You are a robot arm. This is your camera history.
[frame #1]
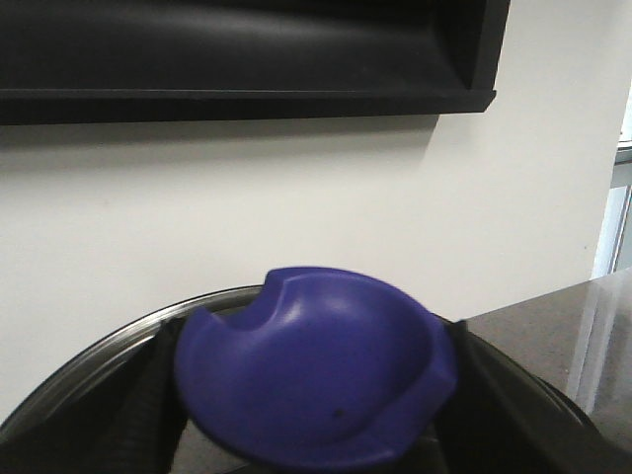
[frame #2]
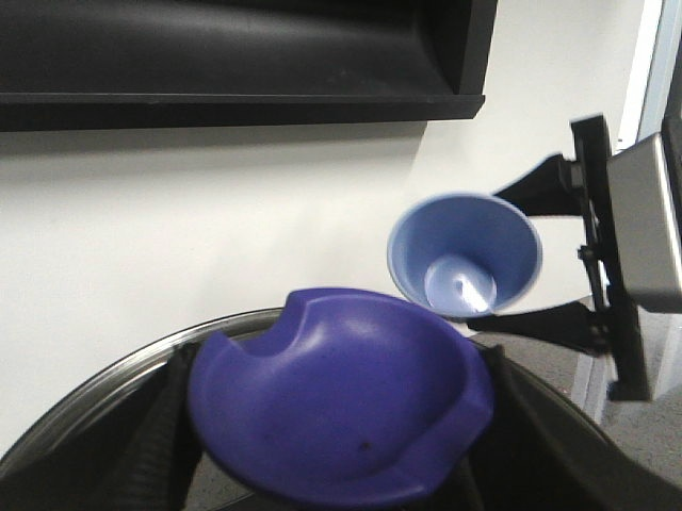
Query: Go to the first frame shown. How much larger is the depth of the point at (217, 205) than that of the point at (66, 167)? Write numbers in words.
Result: Seven centimetres
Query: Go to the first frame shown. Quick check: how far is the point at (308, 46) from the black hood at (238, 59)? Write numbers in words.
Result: Seven centimetres
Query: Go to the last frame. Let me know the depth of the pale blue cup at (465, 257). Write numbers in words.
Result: Thirty-five centimetres
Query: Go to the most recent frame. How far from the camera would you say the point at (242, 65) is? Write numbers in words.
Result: Thirty-nine centimetres
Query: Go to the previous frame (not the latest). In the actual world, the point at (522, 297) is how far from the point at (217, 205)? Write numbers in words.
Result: Fifty-two centimetres
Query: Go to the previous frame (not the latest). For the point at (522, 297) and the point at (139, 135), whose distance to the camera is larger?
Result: The point at (522, 297)
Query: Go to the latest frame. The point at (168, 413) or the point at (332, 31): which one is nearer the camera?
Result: The point at (168, 413)
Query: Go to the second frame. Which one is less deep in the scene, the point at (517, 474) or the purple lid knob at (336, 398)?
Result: The point at (517, 474)
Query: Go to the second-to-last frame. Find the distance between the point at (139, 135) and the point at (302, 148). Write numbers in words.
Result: Sixteen centimetres
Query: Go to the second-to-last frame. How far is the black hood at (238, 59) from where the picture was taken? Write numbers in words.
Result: Thirty-nine centimetres
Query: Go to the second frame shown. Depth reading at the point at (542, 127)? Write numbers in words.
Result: Sixty-seven centimetres
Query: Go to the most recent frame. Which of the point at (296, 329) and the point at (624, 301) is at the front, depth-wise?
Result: The point at (296, 329)
